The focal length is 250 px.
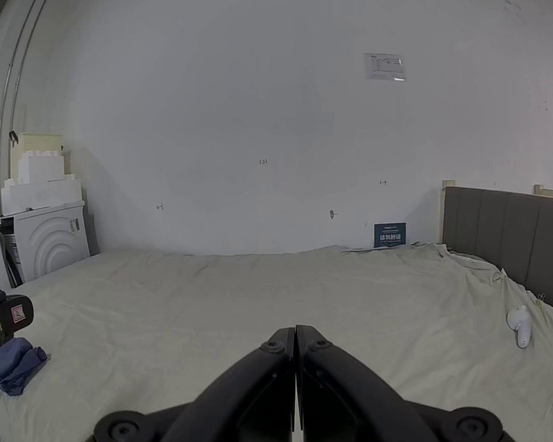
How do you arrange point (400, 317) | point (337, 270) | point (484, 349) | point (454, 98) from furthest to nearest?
point (454, 98), point (337, 270), point (400, 317), point (484, 349)

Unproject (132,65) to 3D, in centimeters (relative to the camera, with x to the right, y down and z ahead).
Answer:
(-97.1, -100.8, 123.3)

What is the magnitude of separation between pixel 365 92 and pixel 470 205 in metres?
0.747

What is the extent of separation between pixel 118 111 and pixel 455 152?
80.41 inches

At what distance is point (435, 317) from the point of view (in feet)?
1.588

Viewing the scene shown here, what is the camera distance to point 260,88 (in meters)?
1.161

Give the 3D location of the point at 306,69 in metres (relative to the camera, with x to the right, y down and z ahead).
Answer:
(0.139, -0.784, 1.109)

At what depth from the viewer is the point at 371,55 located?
3.419 feet

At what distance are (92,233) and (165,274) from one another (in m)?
0.989

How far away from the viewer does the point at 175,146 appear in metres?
1.276

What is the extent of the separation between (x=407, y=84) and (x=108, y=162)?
184.8cm

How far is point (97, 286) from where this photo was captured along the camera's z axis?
0.801m

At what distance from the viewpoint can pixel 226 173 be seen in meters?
1.259

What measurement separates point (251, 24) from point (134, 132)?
3.054 feet

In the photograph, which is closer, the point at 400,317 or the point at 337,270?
the point at 400,317

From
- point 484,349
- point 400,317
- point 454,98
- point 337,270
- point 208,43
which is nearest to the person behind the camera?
point 484,349

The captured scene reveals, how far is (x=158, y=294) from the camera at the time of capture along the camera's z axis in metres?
0.763

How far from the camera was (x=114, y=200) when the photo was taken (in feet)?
4.577

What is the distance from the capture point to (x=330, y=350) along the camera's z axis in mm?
78

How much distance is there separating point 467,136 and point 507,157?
13.49 inches

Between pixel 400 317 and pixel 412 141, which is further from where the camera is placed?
pixel 412 141

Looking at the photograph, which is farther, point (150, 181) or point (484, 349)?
point (150, 181)

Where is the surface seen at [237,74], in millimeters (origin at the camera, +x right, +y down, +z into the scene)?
(-225, -781, 1162)
